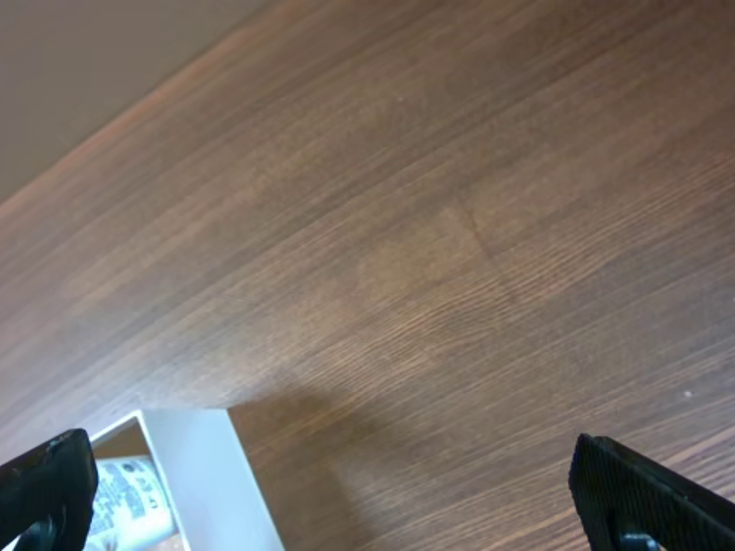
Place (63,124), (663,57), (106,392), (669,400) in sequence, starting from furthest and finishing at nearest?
(63,124)
(106,392)
(663,57)
(669,400)

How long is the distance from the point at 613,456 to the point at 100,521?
0.25 m

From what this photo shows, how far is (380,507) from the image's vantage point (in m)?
0.35

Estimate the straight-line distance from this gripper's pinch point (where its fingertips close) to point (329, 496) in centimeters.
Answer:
29.2

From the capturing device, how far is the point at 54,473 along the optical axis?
7.8 cm

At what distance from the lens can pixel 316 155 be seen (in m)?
0.43

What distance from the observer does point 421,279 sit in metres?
0.38

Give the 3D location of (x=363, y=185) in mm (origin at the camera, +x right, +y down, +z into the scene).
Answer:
(-4, -74, 412)

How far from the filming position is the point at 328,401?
374 mm

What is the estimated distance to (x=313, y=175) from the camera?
427mm

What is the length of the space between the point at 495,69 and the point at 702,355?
258 millimetres

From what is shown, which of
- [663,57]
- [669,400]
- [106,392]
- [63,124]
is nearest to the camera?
[669,400]

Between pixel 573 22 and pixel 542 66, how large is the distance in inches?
1.76

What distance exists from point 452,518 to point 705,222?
0.26 metres

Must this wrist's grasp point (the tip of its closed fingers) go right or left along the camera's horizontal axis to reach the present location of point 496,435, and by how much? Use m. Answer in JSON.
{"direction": "right", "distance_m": 0.091}

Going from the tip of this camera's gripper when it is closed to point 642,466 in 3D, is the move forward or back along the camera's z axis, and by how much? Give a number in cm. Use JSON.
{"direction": "back", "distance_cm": 1.7}

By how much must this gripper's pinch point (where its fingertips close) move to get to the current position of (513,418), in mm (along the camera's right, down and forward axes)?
(103, 62, 244)

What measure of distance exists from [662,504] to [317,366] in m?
0.32

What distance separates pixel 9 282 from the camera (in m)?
0.49

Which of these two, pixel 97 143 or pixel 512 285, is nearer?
pixel 512 285

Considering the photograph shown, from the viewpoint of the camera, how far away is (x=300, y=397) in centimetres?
38.1

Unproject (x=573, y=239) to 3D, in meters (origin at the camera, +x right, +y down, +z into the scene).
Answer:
(0.146, -0.026, 0.358)

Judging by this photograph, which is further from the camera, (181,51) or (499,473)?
(181,51)

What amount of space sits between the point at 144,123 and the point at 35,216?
0.501 ft

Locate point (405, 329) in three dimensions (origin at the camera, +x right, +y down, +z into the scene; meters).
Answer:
(0.027, 0.040, 0.373)

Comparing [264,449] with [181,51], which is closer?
[264,449]

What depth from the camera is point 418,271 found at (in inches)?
15.02
